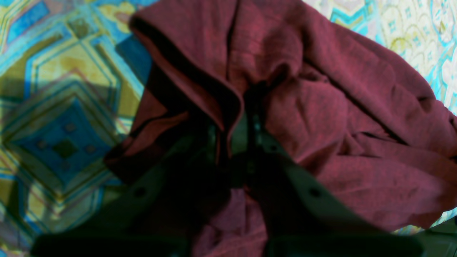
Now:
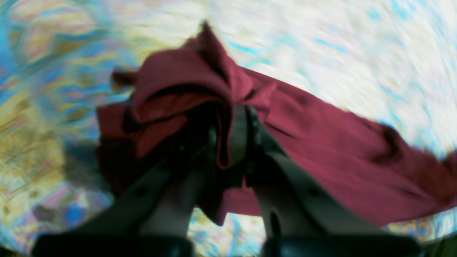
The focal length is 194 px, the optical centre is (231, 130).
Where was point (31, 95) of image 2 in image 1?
out of view
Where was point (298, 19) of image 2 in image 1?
out of view
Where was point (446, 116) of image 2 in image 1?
out of view
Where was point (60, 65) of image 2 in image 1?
out of view
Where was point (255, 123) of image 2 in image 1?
on the gripper
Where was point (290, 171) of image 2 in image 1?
on the gripper
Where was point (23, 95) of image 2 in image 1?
out of view
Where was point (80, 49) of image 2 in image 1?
out of view
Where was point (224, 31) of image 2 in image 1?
out of view
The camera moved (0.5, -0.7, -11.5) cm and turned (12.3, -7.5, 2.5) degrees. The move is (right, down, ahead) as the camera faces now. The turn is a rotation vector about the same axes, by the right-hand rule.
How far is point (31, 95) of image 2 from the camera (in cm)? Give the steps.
Same point in image 1: out of view, so can't triangulate
Depth ~ 17.1 cm
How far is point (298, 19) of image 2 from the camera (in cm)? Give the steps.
Same point in image 1: out of view, so can't triangulate
Depth ~ 24.5 cm
